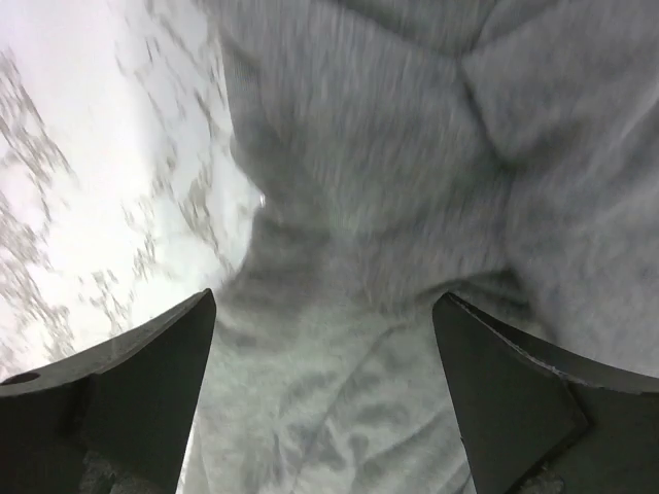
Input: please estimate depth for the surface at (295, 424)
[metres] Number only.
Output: 0.186
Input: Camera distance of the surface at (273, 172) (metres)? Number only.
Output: 0.151
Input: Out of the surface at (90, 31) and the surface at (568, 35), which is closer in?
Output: surface at (568, 35)
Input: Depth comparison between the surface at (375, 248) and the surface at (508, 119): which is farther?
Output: surface at (375, 248)
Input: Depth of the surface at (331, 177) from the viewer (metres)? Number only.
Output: 0.145
